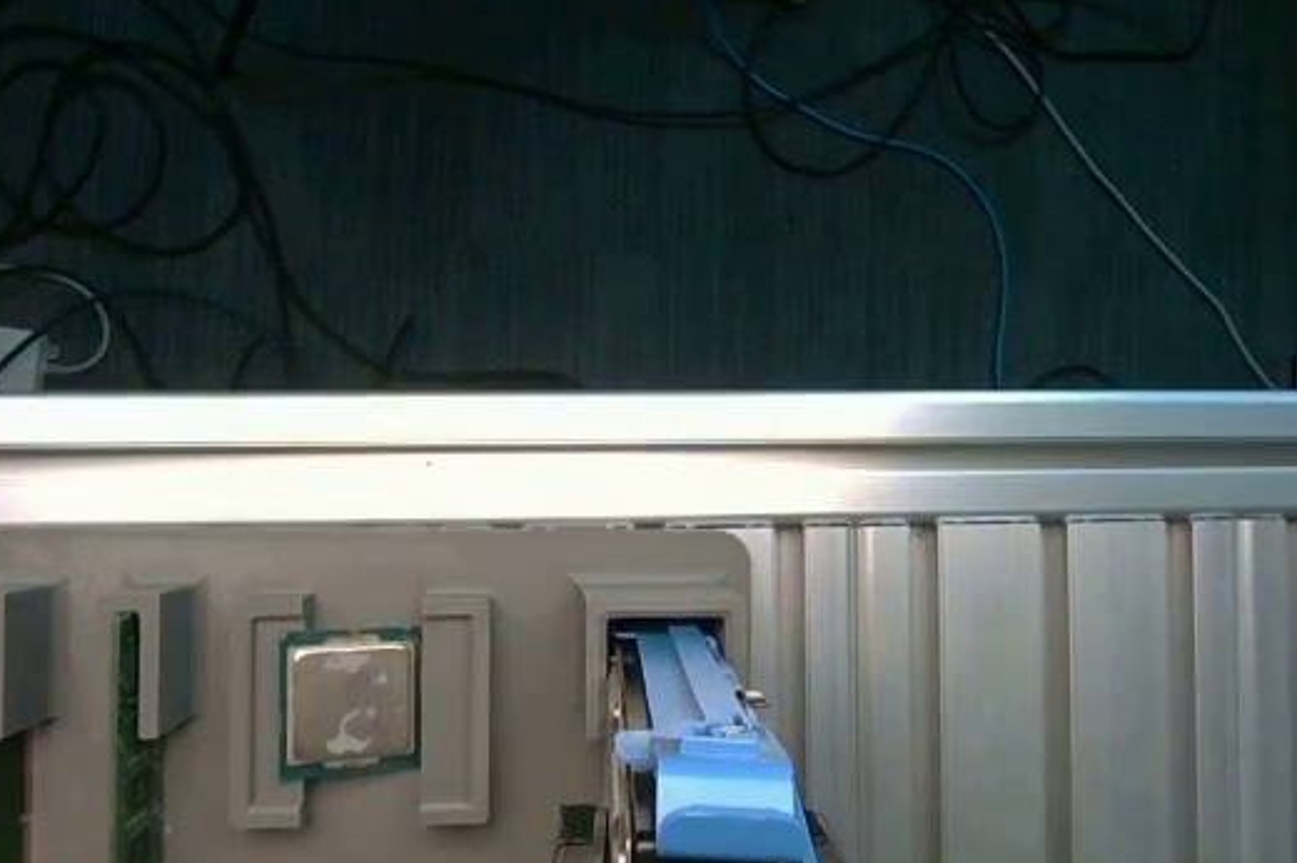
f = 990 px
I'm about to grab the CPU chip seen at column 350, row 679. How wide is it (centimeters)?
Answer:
3.3
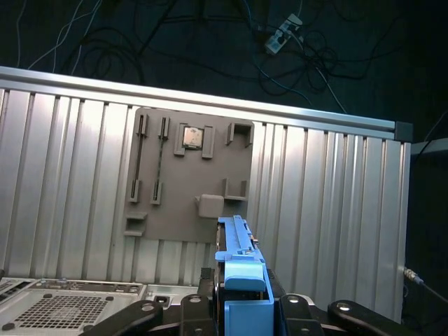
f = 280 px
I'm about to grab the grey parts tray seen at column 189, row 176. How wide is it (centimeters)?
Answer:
19.9
